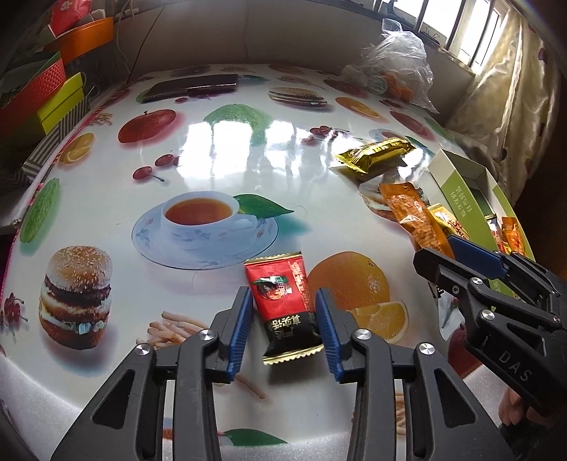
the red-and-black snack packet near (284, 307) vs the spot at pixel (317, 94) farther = the spot at pixel (317, 94)
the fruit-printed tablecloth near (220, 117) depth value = 9.1 inches
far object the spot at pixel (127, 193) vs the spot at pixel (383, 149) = the spot at pixel (383, 149)
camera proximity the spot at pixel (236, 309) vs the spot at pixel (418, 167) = the spot at pixel (236, 309)
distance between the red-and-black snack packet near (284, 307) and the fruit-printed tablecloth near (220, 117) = 9.1 inches
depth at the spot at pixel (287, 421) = 3.6 inches
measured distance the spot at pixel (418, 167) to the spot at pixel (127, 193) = 13.1 inches
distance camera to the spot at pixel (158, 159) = 7.2 inches
